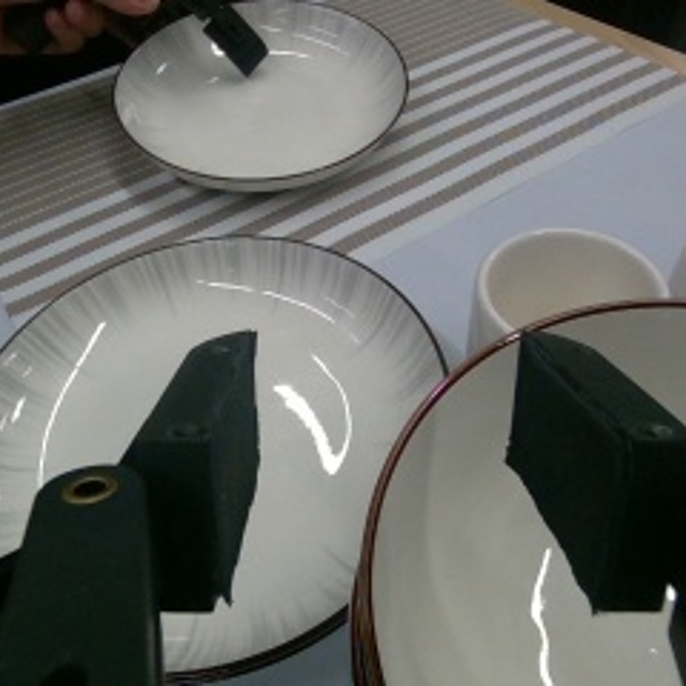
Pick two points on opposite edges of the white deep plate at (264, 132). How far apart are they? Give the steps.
Physical size ≈ 18.4 cm
Opposite edges: (115, 97), (404, 97)
Apparent size = 404 - 115 = 289 px
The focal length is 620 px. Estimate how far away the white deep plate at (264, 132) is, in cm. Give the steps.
Depth = focal length * physical size / apparent size = 620 * 18.4 / 289 = 39.5 cm
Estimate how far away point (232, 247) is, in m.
0.281
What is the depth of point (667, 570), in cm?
7.2
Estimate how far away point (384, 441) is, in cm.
23.2
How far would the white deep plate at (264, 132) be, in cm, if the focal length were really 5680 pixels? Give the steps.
Depth = focal length * physical size / apparent size = 5680 * 18.4 / 289 = 361.6 cm
